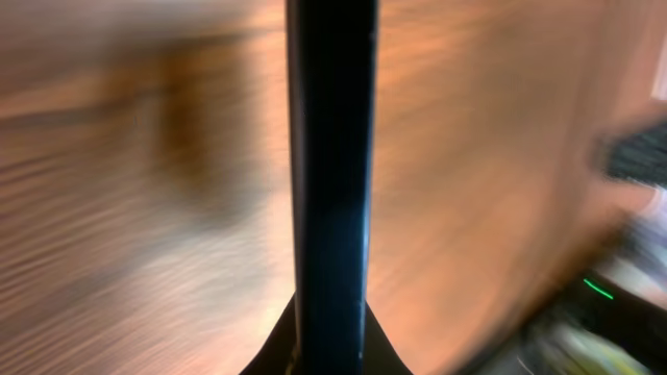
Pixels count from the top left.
The spot at pixel (x=537, y=227) is at a depth of 325 mm.
Comparing the spot at pixel (x=557, y=329) and the spot at pixel (x=396, y=123), the more distant object is the spot at pixel (x=557, y=329).
Of the two, the spot at pixel (x=85, y=334) and the spot at pixel (x=636, y=272), the one nearest the camera is the spot at pixel (x=85, y=334).
The depth of the spot at pixel (x=399, y=332) is 267 mm.
From the spot at pixel (x=636, y=272) to the spot at pixel (x=399, y=332) it is 390 mm.
